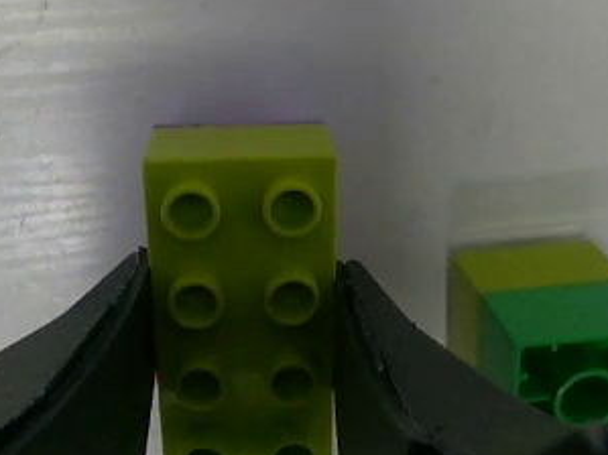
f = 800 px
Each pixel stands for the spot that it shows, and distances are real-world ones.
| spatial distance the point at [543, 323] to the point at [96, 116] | 0.096 metres |
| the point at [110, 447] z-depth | 0.103 metres |
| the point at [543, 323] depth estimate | 0.148 metres |
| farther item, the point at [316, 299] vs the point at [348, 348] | The point at [316, 299] |
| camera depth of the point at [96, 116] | 0.161 metres |
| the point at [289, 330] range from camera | 0.143 metres |
